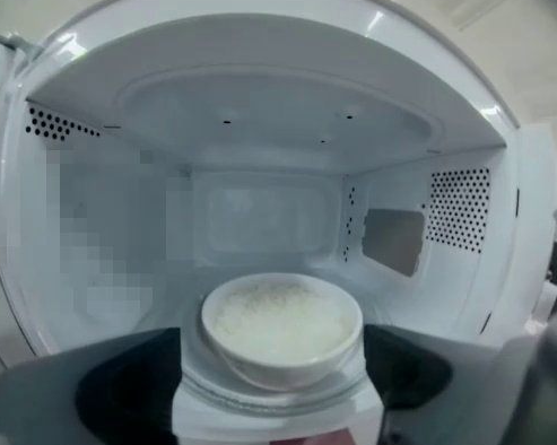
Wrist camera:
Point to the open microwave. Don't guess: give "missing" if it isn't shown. x=382, y=238
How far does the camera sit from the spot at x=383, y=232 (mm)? 197
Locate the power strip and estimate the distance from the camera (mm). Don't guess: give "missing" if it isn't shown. missing
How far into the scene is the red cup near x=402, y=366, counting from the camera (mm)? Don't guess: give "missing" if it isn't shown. missing
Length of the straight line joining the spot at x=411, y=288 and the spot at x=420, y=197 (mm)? 92
